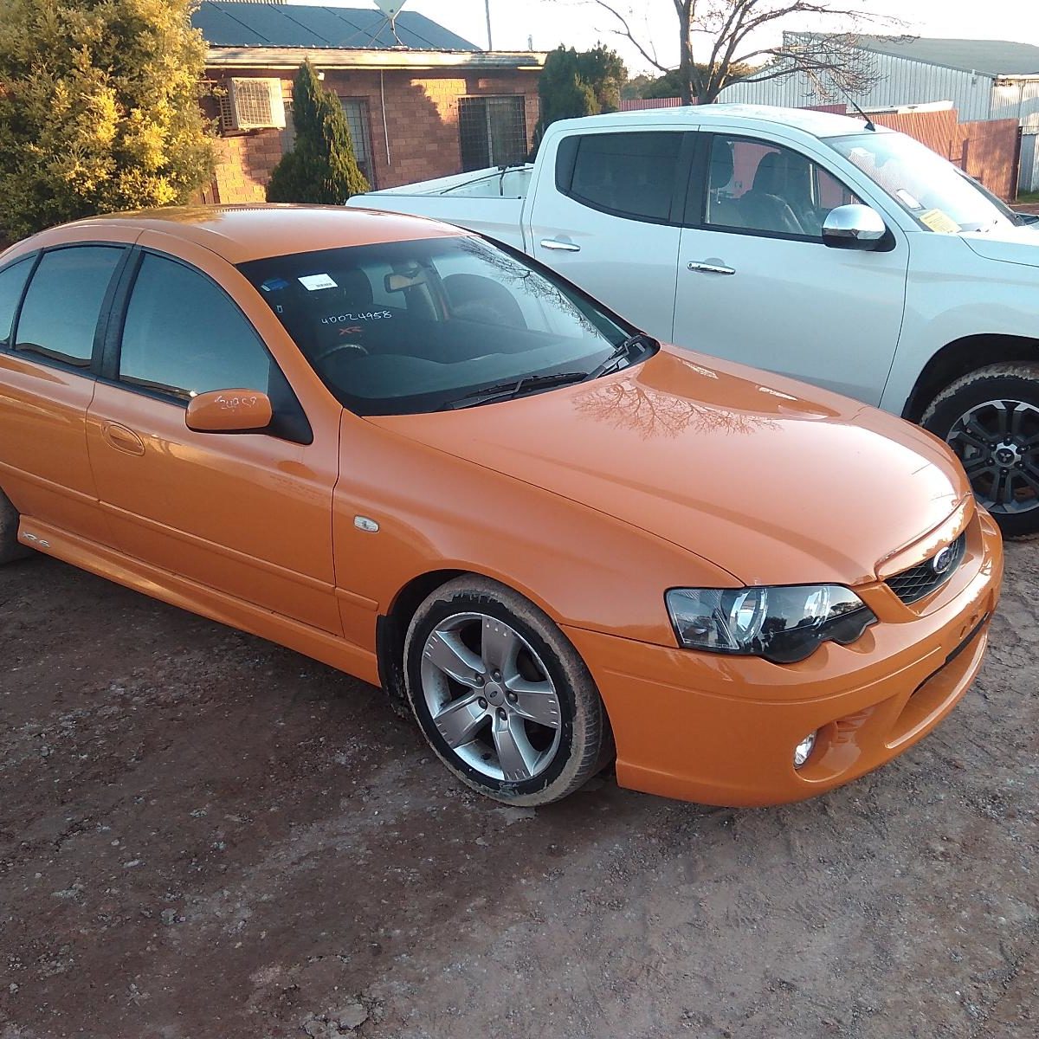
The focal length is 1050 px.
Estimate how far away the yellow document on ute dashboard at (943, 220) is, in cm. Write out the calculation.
Edges: (925, 211), (955, 233)
Physical size ~ 18.1 cm
Apparent size = sqrt((955 - 925)**2 + (233 - 211)**2) = 37 px
Distance from the camera = focal length * physical size / apparent size = 1050 * 18.1 / 37 = 513.6 cm
